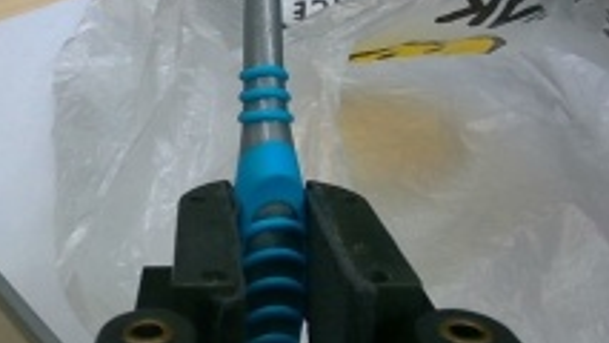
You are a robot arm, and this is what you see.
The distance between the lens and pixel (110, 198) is 205 mm.
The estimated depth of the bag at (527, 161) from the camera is 404 mm.
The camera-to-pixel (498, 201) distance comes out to 372 mm.
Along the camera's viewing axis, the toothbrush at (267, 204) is 109 mm out.
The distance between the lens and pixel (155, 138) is 219 mm.
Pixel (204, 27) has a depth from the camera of 240 mm.
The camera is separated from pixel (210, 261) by 82 mm.
